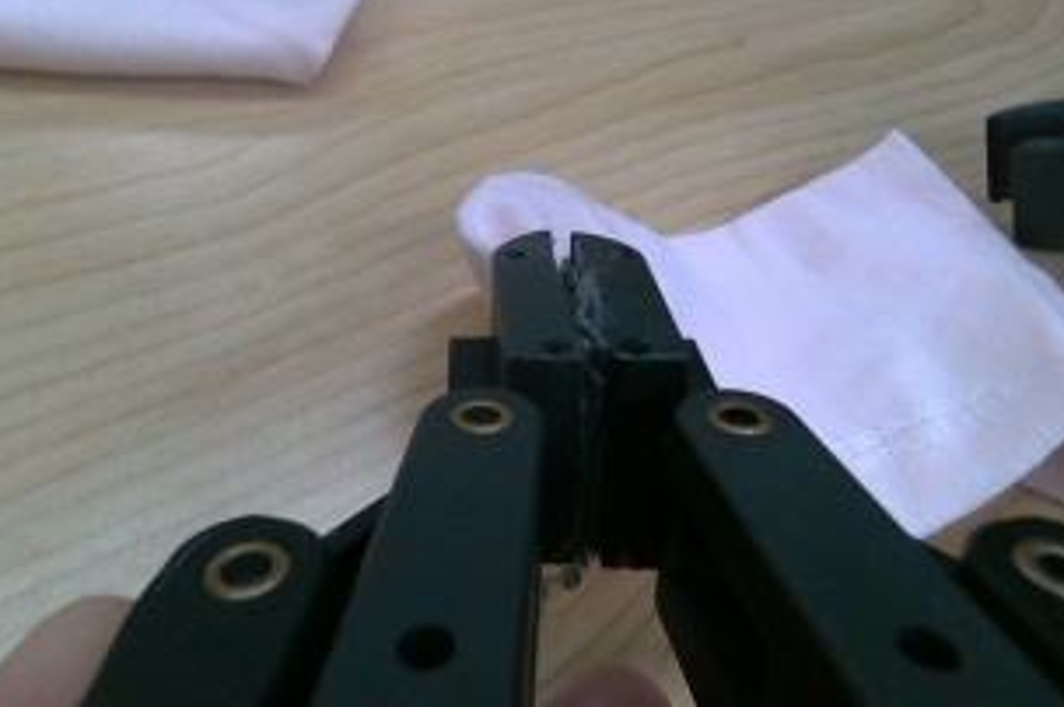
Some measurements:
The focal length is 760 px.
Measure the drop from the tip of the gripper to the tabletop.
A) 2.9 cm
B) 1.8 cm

A) 2.9 cm

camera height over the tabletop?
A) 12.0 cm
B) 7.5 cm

A) 12.0 cm

